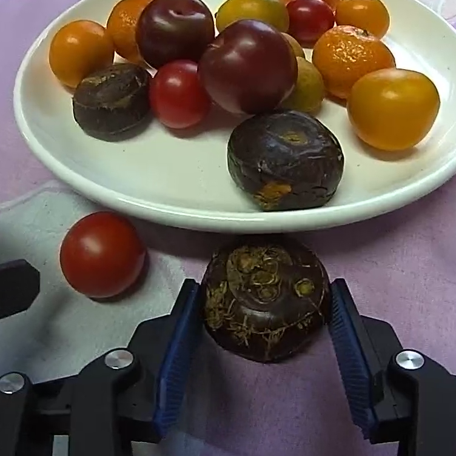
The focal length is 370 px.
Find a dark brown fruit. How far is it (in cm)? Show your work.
Location: (265, 286)
Opposite edges: (205, 299), (328, 299)
Size in pixels = 328 − 205 = 123 px
Actual size ≈ 3.8 cm
Distance from the camera = focal length × actual size ÷ size in pixels = 370 × 3.8 ÷ 123 = 11.4 cm
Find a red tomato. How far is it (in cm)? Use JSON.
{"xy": [103, 253], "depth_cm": 11.2}
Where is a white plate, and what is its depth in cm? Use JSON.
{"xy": [164, 177], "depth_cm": 15.3}
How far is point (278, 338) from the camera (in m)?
0.104
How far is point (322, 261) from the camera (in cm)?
13.7
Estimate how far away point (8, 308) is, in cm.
9.5
